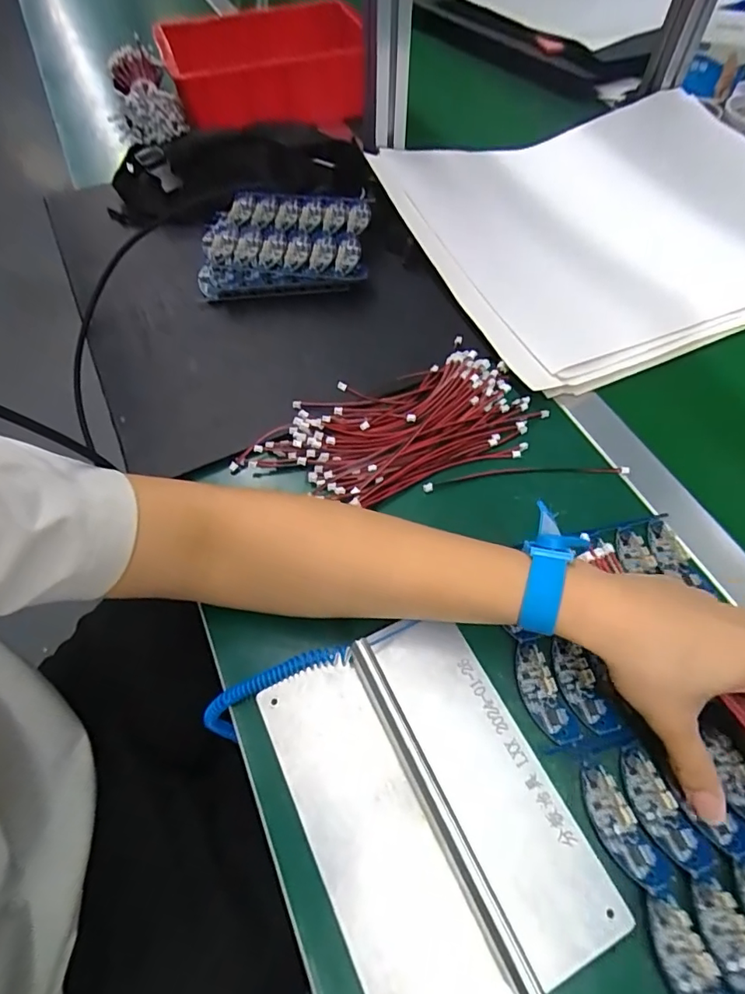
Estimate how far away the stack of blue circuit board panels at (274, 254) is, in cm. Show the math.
Endpoints: (202, 247), (362, 247)
True size ≈ 17.9 cm
Size in pixels = 362 − 202 = 160 px
Focal length ≈ 510 px
Depth = focal length × true size ÷ size in pixels = 510 × 17.9 ÷ 160 = 57.1 cm
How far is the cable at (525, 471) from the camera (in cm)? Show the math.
Endpoints: (423, 484), (628, 467)
True size ≈ 17.4 cm
Size in pixels = √((628 − 423)² + (484 − 467)²) = 206 px
Depth = focal length × true size ÷ size in pixels = 510 × 17.4 ÷ 206 = 43.1 cm
